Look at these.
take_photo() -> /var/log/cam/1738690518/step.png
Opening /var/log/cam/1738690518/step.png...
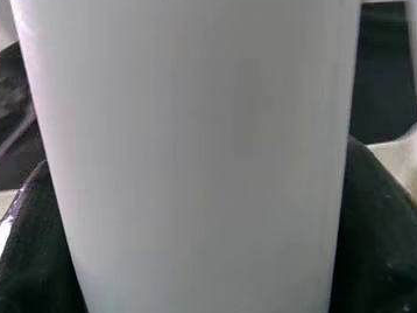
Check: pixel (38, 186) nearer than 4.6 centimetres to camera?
no
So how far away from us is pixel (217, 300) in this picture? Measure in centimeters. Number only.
5.8
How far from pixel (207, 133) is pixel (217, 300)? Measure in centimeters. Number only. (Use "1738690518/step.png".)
2.0
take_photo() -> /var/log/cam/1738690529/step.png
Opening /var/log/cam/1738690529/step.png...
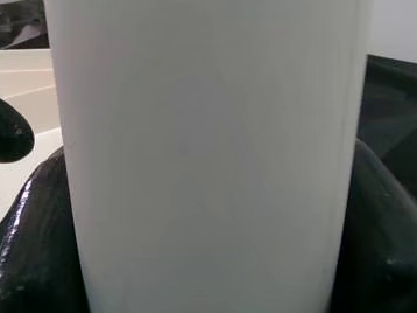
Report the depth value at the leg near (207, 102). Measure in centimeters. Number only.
5.2
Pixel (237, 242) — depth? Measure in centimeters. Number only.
5.6
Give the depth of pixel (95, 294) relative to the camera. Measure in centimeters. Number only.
6.2
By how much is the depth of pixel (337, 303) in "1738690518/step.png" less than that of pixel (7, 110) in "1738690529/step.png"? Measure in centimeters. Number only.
11.1
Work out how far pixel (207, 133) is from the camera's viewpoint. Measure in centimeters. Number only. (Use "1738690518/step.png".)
5.2
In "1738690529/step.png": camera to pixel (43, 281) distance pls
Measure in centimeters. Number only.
5.6
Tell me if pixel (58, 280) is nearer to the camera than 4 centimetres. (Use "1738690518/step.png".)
no
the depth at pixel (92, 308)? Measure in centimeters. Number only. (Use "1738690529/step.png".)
6.4
